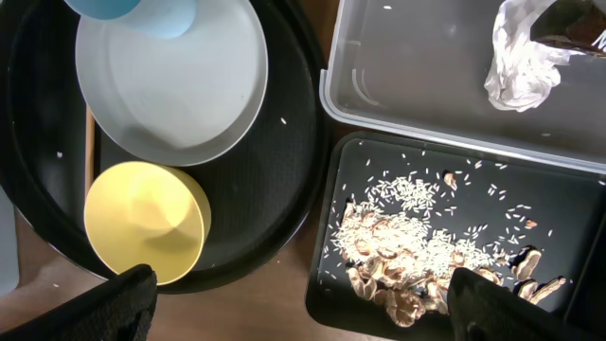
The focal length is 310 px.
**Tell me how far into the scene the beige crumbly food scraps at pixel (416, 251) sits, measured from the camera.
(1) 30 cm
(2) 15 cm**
(1) 30 cm

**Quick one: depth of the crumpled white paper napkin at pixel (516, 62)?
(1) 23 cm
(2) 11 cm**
(1) 23 cm

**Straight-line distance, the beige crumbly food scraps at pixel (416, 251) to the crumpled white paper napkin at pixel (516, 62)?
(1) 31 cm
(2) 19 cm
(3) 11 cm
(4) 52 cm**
(2) 19 cm

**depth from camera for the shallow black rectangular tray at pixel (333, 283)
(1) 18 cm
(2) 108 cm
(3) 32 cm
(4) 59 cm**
(3) 32 cm

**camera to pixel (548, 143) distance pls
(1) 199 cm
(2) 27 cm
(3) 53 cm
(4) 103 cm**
(2) 27 cm

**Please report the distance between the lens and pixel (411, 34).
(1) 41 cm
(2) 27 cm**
(2) 27 cm

